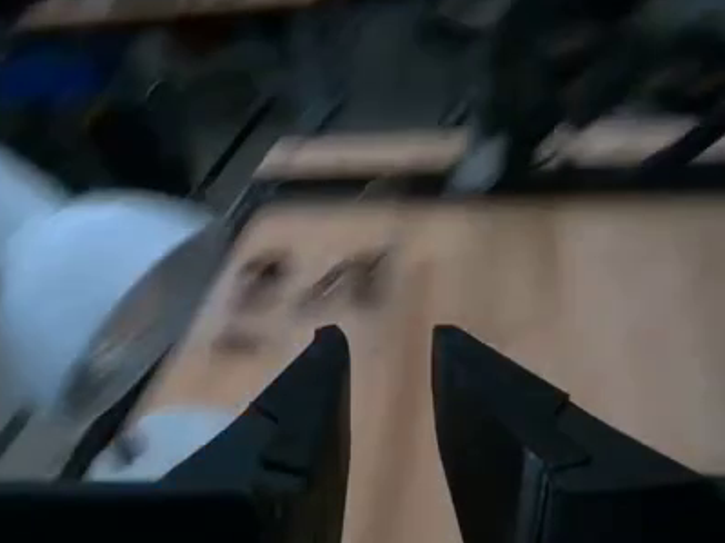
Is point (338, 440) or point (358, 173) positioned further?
point (358, 173)

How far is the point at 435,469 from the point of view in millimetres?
466

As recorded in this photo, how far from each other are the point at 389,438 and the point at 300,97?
2.874 m

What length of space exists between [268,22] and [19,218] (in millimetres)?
3007

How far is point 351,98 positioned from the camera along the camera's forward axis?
9.752 feet

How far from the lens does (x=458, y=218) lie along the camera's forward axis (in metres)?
0.727

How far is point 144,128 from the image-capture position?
7.911ft

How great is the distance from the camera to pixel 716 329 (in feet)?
1.764

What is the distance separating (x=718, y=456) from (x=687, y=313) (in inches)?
6.05

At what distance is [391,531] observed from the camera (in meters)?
0.433

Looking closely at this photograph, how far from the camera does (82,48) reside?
296.4 cm

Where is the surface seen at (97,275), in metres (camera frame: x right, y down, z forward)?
(-0.113, 0.002, 0.243)

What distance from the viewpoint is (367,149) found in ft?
2.893

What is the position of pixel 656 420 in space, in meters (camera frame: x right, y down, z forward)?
(0.229, 0.116, 0.475)

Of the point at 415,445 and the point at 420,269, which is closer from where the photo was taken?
the point at 415,445

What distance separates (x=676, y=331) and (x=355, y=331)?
293 millimetres

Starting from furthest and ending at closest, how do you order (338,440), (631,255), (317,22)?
(317,22) > (631,255) > (338,440)

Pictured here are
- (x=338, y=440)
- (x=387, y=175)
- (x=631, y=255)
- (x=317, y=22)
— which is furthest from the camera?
(x=317, y=22)

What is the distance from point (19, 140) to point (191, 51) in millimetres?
1247

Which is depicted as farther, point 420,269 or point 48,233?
point 420,269

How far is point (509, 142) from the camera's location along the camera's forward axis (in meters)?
0.718

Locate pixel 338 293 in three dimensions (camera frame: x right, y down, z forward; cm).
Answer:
(-2.7, 2.3, 64.9)

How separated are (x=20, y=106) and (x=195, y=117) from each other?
882 millimetres
